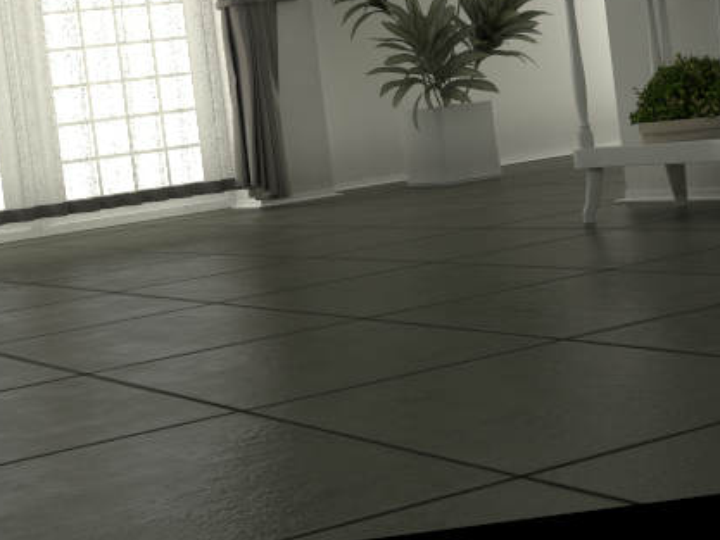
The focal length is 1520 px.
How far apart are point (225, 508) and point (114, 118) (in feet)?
16.7

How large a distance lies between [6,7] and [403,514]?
5.08 metres

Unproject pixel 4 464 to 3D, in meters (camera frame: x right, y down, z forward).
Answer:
(-0.47, 0.26, 1.99)

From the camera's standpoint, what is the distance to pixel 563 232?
422 centimetres

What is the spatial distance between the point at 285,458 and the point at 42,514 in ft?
1.03

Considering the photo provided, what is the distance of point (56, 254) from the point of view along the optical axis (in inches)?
220

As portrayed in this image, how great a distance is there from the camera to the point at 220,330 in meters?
3.04

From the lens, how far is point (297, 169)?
7120mm

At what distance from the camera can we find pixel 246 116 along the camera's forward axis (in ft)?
21.7

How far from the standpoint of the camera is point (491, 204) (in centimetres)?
551

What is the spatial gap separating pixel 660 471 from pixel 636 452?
0.09 m

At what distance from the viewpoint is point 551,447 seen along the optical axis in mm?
1776

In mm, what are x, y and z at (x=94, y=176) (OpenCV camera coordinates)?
(-1135, -396, 6444)

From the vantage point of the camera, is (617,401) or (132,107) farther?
(132,107)

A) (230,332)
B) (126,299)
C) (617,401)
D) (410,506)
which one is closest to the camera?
(410,506)

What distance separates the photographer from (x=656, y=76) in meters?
4.19

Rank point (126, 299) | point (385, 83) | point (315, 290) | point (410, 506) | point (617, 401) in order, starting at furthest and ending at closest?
1. point (385, 83)
2. point (126, 299)
3. point (315, 290)
4. point (617, 401)
5. point (410, 506)

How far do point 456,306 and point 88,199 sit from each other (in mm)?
3697

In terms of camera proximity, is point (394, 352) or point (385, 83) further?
point (385, 83)

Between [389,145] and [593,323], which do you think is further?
[389,145]

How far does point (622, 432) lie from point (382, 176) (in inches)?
235

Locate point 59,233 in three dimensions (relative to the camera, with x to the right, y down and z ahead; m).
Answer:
(-1.34, -0.16, 6.74)

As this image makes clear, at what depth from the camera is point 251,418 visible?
6.97ft
